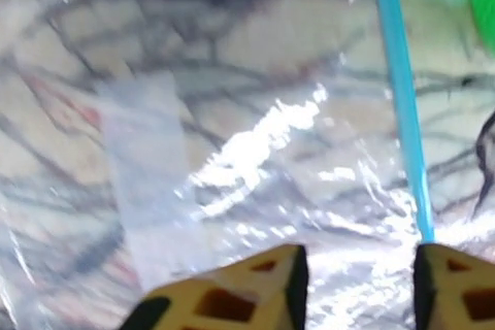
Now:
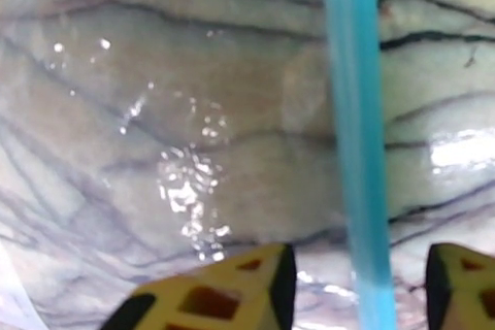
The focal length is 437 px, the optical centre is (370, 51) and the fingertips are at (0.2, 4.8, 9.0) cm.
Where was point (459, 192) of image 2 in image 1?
[452, 157]
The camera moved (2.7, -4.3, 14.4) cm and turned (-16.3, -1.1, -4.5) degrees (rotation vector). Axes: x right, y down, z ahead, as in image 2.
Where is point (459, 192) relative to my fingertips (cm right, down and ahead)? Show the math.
Same point in image 1: (452, 157)
Lens distortion: small
With the camera's turn undone = (452, 157) rotated by (16.3, 1.1, 4.5) degrees = (455, 37)
Parallax in y = 37 - 192 = -155 px
Pixels from centre = 37 - 51 = -14 px
Depth = (focal length * move down - pixels from centre * move ahead) / parallax = (437 * (-4.3) - (-14) * 14.4) / (-155) = (-1879.1 - (-201.6)) / (-155) = -1677.5 / (-155) = 10.8 cm
Right of the camera: about 2.3 cm
Down from the camera: about 3.7 cm
Offset = (right, down, depth) - fingertips = (2.3, 3.7, 10.8) - (0.2, 4.8, 9.0) = (2.1, -1.1, 1.8) cm
Would closing now pinch that exact spot? no
